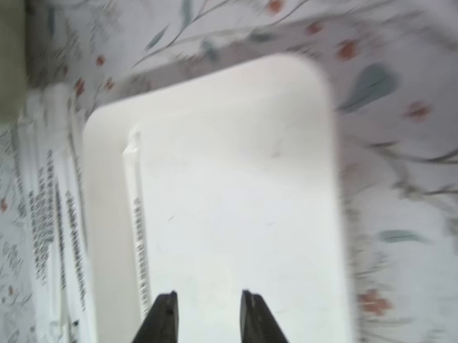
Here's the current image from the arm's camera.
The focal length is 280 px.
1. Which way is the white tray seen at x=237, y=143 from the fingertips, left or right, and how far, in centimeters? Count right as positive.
2.0
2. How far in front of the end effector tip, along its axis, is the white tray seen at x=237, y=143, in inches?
4.7
